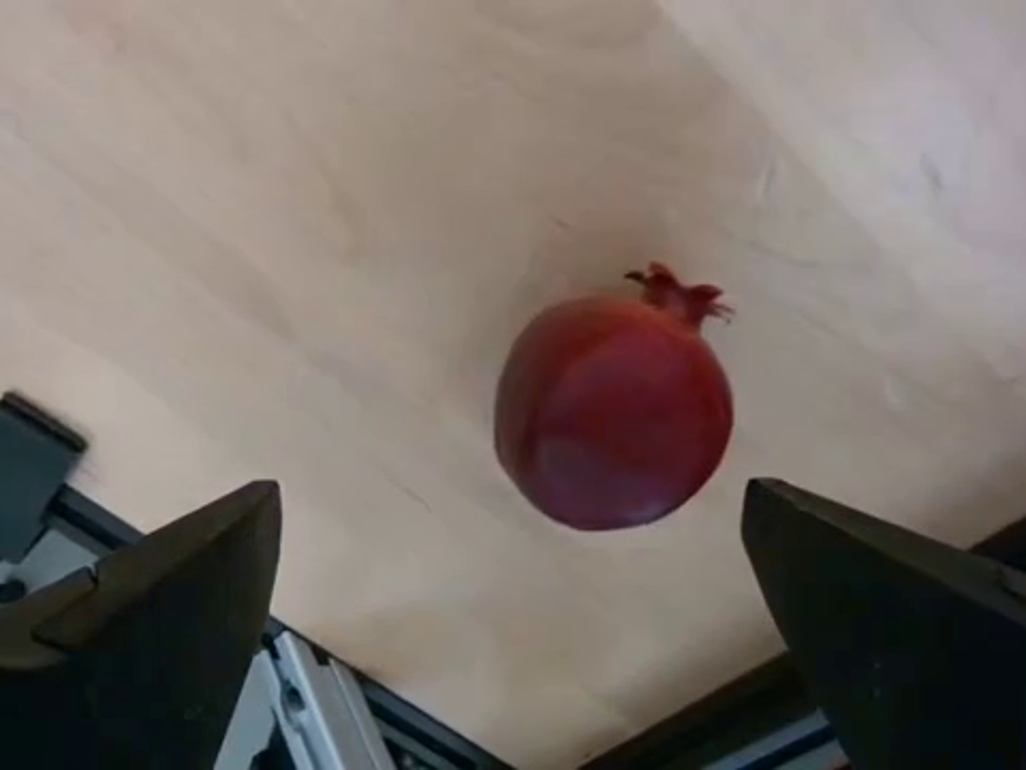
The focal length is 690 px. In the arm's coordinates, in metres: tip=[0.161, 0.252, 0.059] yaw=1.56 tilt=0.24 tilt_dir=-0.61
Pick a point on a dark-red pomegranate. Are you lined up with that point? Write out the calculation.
Dark-red pomegranate: at (612, 411)
Going straight down, the gripper lands at: (519, 418)
Error right in the image ≈ 0.017 m
Error up in the image ≈ 0.005 m
Image right, in the arm's axes = (cos(yaw), sin(yaw)) = (cos(1.56), sin(1.56)) = (0.011, 1.000)
Image up, in the arm's axes = (-sin(yaw), cos(yaw)) = (-1.000, 0.011)
Move = error right × image right + error up × image up = 0.017 × (0.011, 1.000) + 0.005 × (-1.000, 0.011) = (-0.005, 0.017) m
Goal = tip + move = (0.161, 0.252) + (-0.005, 0.017) = (0.156, 0.269) m
Distance to move = √((-0.005)² + 0.017²) = 0.018 m
Lined up (within 0.02 m)? 0.018 < 0.02, so yes
